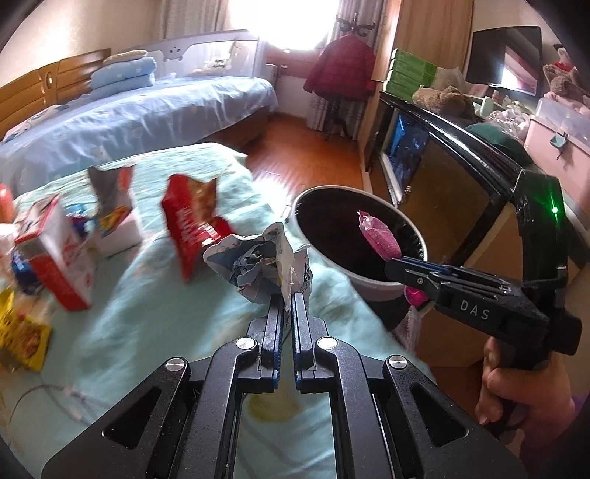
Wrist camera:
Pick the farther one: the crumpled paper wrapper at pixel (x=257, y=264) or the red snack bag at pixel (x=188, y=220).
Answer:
the red snack bag
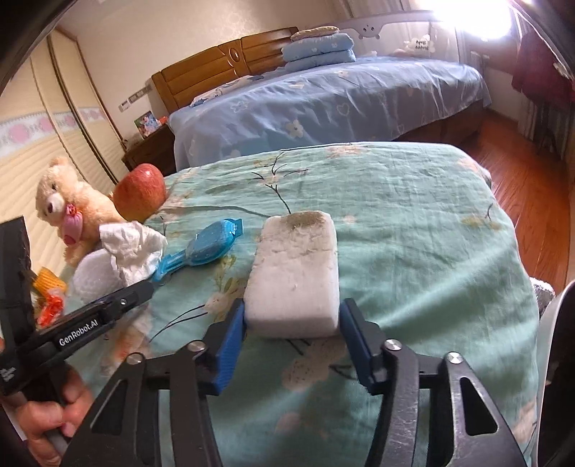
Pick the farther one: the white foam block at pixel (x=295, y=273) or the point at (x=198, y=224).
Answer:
the point at (x=198, y=224)
